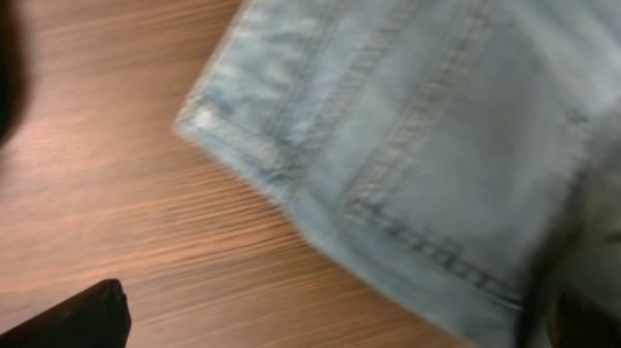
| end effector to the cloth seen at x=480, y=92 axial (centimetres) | 15.9 |
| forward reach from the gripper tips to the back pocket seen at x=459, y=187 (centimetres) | 13.7 |
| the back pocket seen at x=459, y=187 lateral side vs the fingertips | right |
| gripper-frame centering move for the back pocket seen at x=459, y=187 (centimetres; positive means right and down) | [6.5, 5.4] |
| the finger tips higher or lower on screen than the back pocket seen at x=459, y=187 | lower |
